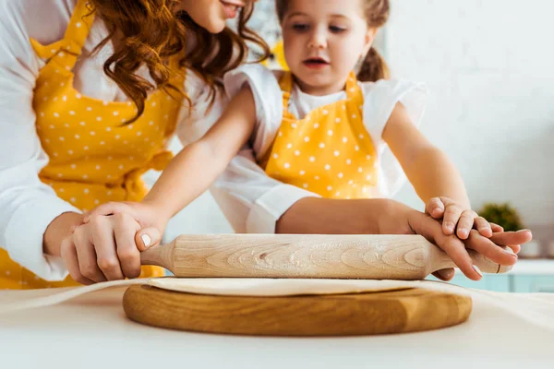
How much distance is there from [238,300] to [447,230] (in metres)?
0.25

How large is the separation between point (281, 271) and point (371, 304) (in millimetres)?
102

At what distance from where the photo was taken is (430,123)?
273cm

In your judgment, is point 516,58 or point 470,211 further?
point 516,58

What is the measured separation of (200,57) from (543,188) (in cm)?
209

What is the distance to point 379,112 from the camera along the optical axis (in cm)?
100

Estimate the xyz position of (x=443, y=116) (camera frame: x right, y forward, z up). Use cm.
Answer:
(73, 273, 30)

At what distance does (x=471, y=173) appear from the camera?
271cm

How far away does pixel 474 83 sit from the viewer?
8.95 feet

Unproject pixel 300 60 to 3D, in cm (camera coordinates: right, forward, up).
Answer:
(4, 101, 20)

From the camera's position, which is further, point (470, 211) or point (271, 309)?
point (470, 211)

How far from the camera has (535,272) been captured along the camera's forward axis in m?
2.13

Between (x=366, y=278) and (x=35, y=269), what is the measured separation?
486mm

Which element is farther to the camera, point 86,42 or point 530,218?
point 530,218

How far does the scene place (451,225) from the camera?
23.6 inches

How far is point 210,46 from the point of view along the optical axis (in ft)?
3.44

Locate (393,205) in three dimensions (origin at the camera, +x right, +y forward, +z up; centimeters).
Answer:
(15, 80, -3)

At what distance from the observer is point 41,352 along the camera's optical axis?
1.27 feet

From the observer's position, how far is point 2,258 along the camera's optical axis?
1.01m

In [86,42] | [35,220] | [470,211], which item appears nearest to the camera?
[470,211]

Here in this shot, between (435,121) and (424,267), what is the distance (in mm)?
2295

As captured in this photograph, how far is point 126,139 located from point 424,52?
6.60 feet

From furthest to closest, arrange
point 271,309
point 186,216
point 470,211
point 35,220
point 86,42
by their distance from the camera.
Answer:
point 186,216, point 86,42, point 35,220, point 470,211, point 271,309
